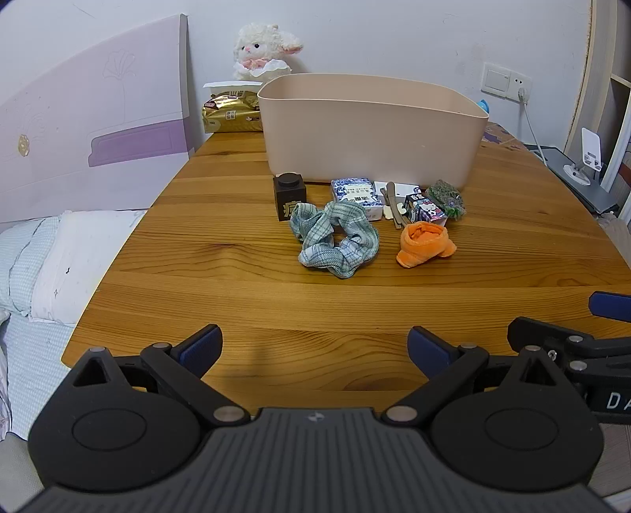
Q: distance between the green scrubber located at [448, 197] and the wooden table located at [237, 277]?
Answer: 9.8 in
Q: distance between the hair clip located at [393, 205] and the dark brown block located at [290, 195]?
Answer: 4.6 in
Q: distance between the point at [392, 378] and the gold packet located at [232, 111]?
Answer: 21.3 in
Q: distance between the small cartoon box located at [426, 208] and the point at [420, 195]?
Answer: 1.1 in
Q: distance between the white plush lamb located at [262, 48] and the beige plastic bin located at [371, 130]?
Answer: 16.3 in
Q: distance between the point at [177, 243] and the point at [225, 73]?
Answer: 23.2 in
